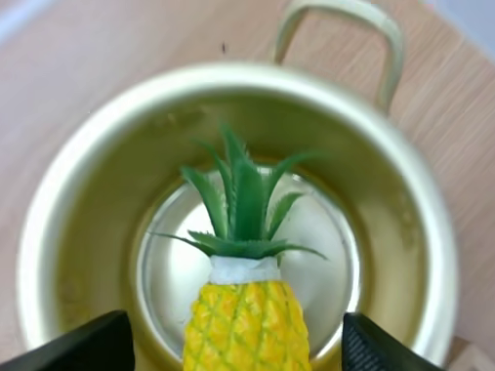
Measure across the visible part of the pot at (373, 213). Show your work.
Real size ≈ 16.3 cm
Edges: (18, 305), (440, 194)
Apparent size = √((440 - 18)² + (305 - 194)²) = 436 px
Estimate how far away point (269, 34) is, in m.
0.24
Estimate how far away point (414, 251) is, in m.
0.15
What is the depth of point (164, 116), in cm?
15.8
